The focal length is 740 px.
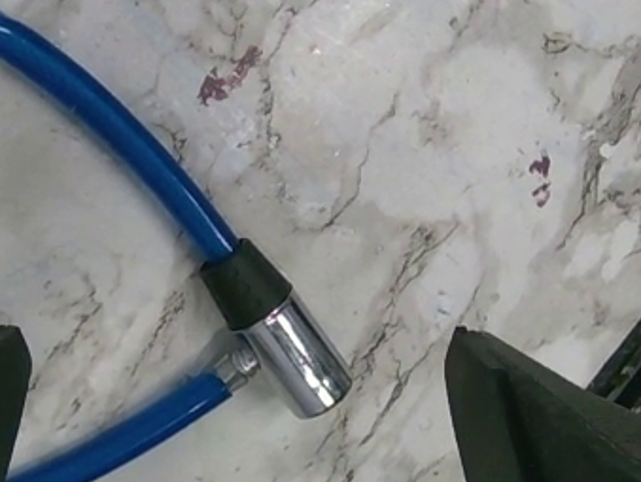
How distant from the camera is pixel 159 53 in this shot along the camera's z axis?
0.224 metres

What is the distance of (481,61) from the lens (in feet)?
0.903

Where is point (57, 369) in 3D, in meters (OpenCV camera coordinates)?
(-0.083, 0.041, 0.228)

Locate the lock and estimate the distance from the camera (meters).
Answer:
[292, 354], 0.234 meters

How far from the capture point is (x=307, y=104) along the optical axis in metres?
0.249

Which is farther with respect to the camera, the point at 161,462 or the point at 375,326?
the point at 375,326

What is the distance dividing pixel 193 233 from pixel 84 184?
36 millimetres

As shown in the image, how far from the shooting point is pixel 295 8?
241 mm

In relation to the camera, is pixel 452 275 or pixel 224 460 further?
pixel 452 275

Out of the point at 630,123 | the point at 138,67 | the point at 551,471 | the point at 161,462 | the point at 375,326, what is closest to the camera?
the point at 551,471

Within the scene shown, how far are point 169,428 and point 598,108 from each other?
0.677 feet

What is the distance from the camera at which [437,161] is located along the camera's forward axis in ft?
0.902

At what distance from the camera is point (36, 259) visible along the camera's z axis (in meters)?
0.220

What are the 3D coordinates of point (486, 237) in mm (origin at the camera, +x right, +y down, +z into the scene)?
(64, -1, 291)

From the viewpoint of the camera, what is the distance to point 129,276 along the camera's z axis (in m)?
0.233

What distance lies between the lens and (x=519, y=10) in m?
0.278

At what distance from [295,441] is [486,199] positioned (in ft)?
0.381

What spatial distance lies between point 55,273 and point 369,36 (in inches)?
5.10
